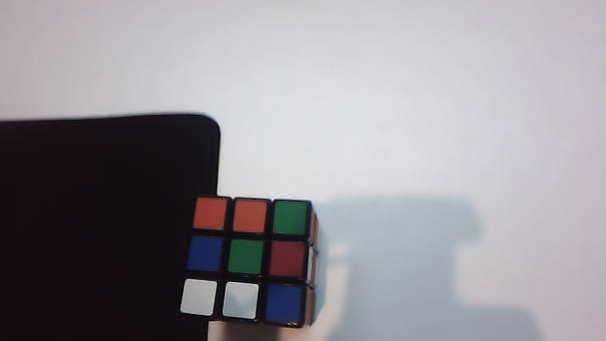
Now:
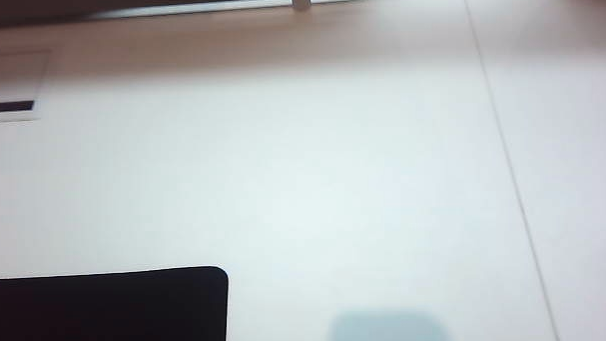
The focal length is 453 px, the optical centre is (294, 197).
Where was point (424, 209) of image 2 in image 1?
[527, 27]
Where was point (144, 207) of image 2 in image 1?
[100, 25]
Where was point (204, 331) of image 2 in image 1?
[185, 202]
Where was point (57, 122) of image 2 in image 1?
out of view
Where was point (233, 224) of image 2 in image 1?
[228, 51]
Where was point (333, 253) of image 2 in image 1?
[378, 95]
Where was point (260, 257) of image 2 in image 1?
[267, 99]
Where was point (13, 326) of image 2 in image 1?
out of view
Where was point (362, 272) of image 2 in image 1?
[422, 123]
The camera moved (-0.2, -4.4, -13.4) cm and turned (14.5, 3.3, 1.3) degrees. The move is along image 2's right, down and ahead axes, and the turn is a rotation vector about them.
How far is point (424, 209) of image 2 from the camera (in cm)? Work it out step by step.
Match in image 1: (527, 27)
Lens distortion: small
With the camera's turn undone = (527, 27) rotated by (-14.5, -3.3, -1.3) degrees = (480, 147)
Disparity in y = 147 − 209 = -62 px
Pixels from centre = 147 − 197 = -50 px
Depth = (focal length × move down − pixels from centre × move ahead) / disparity = (453 × (-4.4) − (-50) × (-13.4)) / (-62) = (-1993.2 − 670) / (-62) = -2663.2 / (-62) = 43.0 cm
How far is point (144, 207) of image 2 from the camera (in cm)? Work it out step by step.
Match in image 1: (100, 25)
Lens distortion: small
With the camera's turn undone = (100, 25) rotated by (-14.5, -3.3, -1.3) degrees = (78, 149)
Disparity in x = 78 − 144 = -66 px
Pixels from centre = 78 − 294 = -216 px
Depth = (focal length × move right − pixels from centre × move ahead) / disparity = (453 × (-0.2) − (-216) × (-13.4)) / (-66) = (-90.6 − 2894.4) / (-66) = -2985 / (-66) = 45.2 cm
